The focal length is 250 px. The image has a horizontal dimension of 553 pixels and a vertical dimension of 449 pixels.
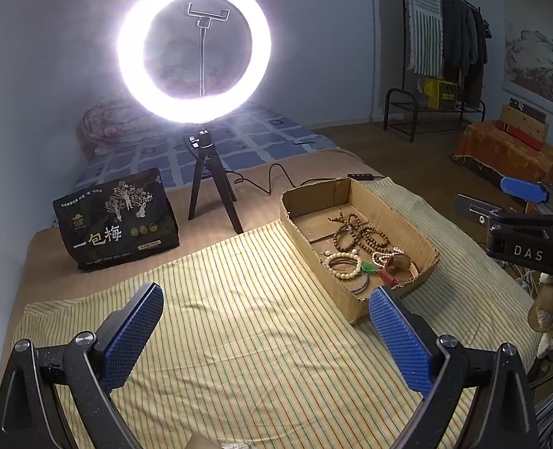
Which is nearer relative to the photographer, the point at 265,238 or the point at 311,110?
the point at 265,238

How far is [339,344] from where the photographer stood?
29.9cm

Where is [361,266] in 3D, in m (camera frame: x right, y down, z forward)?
(0.134, 0.067, 0.383)

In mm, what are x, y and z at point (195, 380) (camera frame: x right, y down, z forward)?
(-98, 197, 262)

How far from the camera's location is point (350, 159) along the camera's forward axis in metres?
0.731

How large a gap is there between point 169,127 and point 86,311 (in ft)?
3.187

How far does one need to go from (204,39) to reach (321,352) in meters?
0.486

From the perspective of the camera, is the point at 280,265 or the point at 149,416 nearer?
the point at 149,416

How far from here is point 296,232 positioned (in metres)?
0.394

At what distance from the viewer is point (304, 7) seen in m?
1.309

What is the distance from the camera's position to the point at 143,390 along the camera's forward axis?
243mm

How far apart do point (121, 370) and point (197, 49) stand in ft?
1.370

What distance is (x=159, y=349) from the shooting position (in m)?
0.293

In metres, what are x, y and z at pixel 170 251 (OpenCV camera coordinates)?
(-0.202, 0.052, 0.456)

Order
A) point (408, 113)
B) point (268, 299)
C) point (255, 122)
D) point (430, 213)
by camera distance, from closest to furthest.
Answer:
1. point (268, 299)
2. point (430, 213)
3. point (255, 122)
4. point (408, 113)

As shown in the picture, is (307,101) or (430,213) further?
(307,101)

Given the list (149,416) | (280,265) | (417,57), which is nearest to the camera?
(149,416)

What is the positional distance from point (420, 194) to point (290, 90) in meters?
1.178

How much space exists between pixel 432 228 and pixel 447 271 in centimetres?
11.5

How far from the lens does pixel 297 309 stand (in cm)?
34.6

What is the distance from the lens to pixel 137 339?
0.079 metres

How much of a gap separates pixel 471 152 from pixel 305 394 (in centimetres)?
175.0

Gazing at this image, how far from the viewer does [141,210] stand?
16.38 inches
